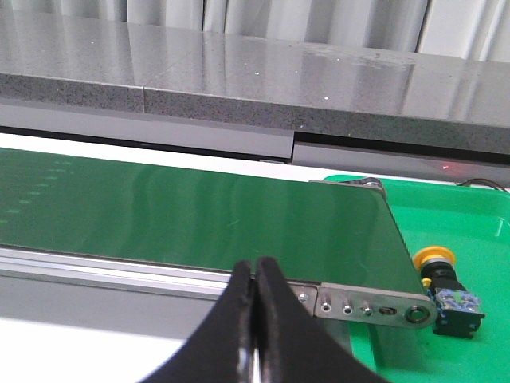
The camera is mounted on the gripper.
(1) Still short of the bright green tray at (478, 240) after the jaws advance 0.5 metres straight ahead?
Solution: no
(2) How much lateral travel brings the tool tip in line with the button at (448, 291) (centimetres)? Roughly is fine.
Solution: 16 centimetres right
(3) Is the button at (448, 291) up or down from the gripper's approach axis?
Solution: down
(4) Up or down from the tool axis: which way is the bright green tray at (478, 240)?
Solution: down
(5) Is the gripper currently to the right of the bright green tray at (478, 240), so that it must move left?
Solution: no
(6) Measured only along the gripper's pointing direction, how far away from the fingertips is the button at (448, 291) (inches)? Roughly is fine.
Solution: approximately 7 inches
